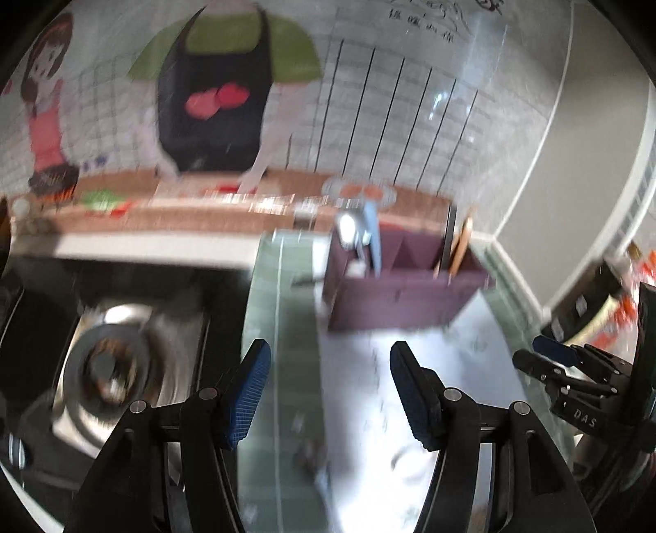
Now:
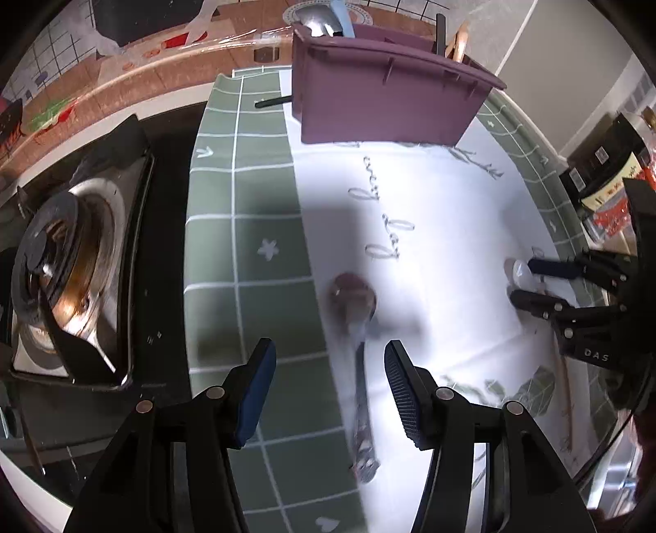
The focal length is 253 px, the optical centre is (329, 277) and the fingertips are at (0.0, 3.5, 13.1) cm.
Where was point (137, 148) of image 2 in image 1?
[198, 309]
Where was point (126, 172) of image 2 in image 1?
[188, 326]
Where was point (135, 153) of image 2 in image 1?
[195, 312]
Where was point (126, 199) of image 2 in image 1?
[190, 354]
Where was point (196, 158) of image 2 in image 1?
[247, 337]
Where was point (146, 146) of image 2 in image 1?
[204, 304]
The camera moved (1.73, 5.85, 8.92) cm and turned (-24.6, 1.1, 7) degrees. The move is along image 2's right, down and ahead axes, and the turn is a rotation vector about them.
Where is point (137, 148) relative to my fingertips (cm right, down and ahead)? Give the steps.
Same point in image 1: (198, 309)
Lens distortion: too large to triangulate
Estimated depth ≈ 15.3 cm
Right of the camera ≈ -16.9 cm
Down from the camera ≈ -11.4 cm
From the fingertips = (right, down, depth) − fingertips = (-16.9, -11.4, 15.3) − (0.0, 3.5, 13.1) = (-16.9, -14.9, 2.2) cm
Between the fingers? no
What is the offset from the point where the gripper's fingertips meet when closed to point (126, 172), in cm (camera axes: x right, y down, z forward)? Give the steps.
Same point in image 1: (188, 326)
Lens distortion: too large to triangulate
Estimated depth ≈ 15.7 cm
Right of the camera ≈ -18.2 cm
Down from the camera ≈ -9.4 cm
From the fingertips = (right, down, depth) − fingertips = (-18.2, -9.4, 15.7) − (0.0, 3.5, 13.1) = (-18.2, -12.9, 2.6) cm
Between the fingers? no
